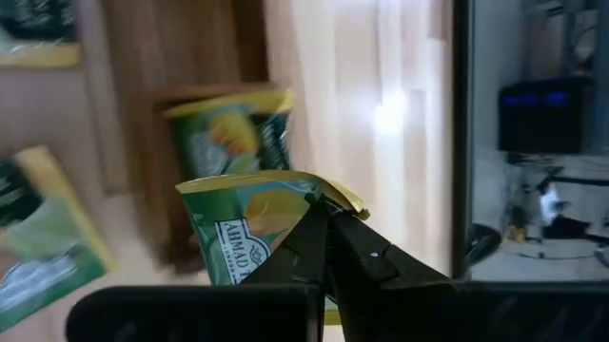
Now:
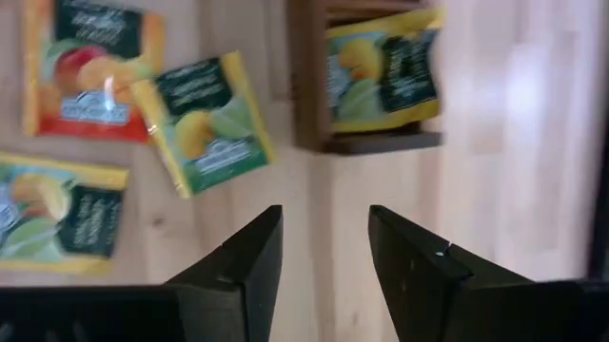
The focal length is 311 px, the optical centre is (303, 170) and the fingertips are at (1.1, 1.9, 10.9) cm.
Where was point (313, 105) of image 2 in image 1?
[149, 200]
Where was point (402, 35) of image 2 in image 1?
[263, 112]
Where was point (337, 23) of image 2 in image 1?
[178, 102]
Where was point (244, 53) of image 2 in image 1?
[54, 148]
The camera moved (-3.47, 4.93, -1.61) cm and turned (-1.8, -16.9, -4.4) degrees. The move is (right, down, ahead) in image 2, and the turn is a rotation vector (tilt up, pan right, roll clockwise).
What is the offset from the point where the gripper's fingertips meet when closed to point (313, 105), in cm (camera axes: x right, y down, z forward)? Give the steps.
Same point in image 1: (149, 200)
Lens distortion: small
Corrected for the turn = (149, 200) rotated by (1.8, 16.9, 4.4) degrees = (250, 180)
Parallax in y = 180 - 105 = 75 px
Pixels from centre = 180 - 170 = 10 px
Depth = (focal length × move down - pixels from centre × move ahead) / parallax = (311 × 4.93 - 10 × (-1.61)) / 75 = (1533.23 - (-16.1)) / 75 = 1549.33 / 75 = 20.7 cm
Right of the camera = (x - centre x) × depth / focal length = (313 - 303) × 20.7 / 311 = 0.7 cm
Down from the camera = (y - centre y) × depth / focal length = (105 - 170) × 20.7 / 311 = -4.3 cm
Offset = (right, down, depth) - fingertips = (0.7, -4.3, 20.7) - (1.1, 1.9, 10.9) = (-0.4, -6.2, 9.8) cm
Between the fingers? no
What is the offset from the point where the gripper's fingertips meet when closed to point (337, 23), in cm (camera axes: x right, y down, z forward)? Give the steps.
Same point in image 1: (178, 102)
Lens distortion: small
Corrected for the turn = (178, 102) rotated by (1.8, 16.9, 4.4) degrees = (281, 91)
Parallax in y = 91 - 23 = 68 px
Pixels from centre = 91 - 170 = -79 px
Depth = (focal length × move down - pixels from centre × move ahead) / parallax = (311 × 4.93 - (-79) × (-1.61)) / 68 = (1533.23 - 127.19) / 68 = 1406.04 / 68 = 20.7 cm
Right of the camera = (x - centre x) × depth / focal length = (337 - 303) × 20.7 / 311 = 2.3 cm
Down from the camera = (y - centre y) × depth / focal length = (23 - 170) × 20.7 / 311 = -9.8 cm
Offset = (right, down, depth) - fingertips = (2.3, -9.8, 20.7) - (1.1, 1.9, 10.9) = (1.2, -11.7, 9.8) cm
Between the fingers? no
